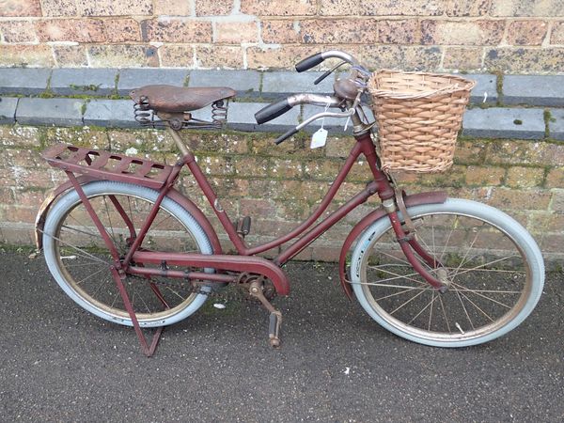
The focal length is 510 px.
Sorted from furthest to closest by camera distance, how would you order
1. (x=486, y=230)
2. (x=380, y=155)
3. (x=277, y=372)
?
1. (x=486, y=230)
2. (x=277, y=372)
3. (x=380, y=155)

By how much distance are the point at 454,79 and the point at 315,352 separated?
1.55m

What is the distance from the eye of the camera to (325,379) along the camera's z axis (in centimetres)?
261

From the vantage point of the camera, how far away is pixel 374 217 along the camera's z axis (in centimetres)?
245

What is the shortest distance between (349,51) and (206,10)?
815mm

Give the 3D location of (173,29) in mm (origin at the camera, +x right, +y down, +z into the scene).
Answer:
(-609, -1020, 2887)

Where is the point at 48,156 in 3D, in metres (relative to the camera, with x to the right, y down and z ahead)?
(-1.10, -0.26, 2.42)

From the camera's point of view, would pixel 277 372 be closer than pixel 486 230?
Yes

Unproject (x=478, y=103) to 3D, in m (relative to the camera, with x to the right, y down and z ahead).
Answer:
(1.08, -0.59, 2.83)

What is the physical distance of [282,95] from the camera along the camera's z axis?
2.91 meters

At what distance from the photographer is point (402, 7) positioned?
271 centimetres

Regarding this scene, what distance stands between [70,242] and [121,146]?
0.88 meters

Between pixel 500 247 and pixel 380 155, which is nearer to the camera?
pixel 380 155

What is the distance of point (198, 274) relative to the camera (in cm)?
261

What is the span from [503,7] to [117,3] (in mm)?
2068

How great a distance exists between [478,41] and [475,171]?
2.34 ft

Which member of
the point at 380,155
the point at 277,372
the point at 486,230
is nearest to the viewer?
the point at 380,155

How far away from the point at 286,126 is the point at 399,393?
4.98 ft

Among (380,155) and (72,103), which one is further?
(72,103)

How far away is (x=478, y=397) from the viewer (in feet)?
8.20

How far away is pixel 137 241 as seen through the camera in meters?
2.57

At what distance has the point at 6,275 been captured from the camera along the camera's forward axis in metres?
3.33

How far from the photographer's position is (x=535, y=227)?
10.3 ft
